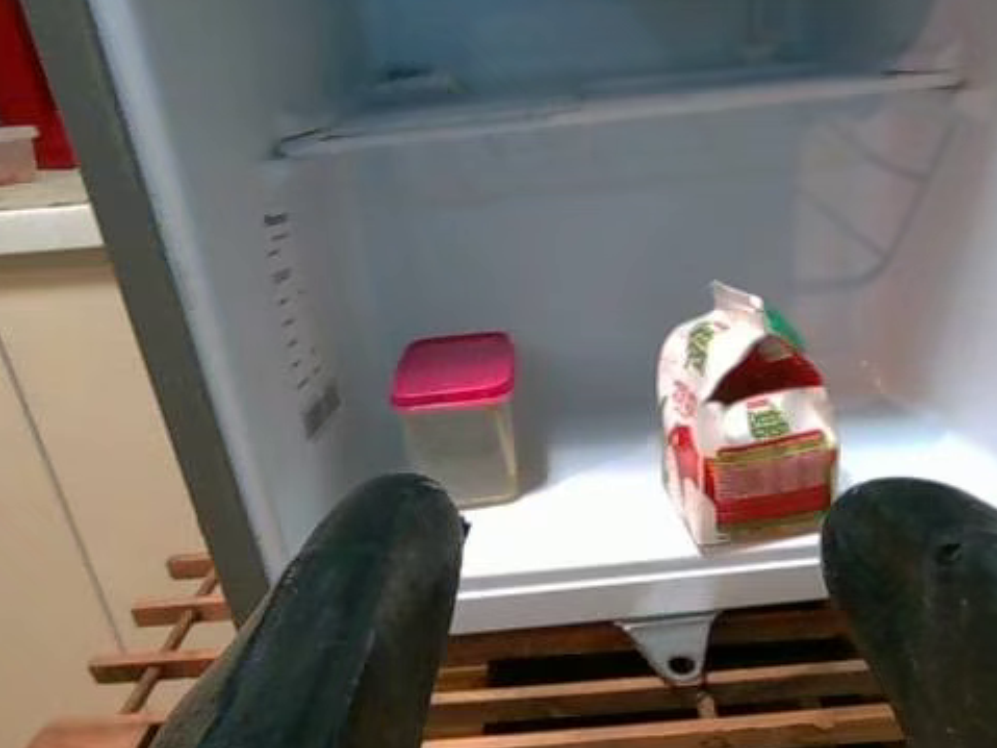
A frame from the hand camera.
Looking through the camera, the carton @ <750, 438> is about 354 mm away.
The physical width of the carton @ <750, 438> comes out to 77 mm.
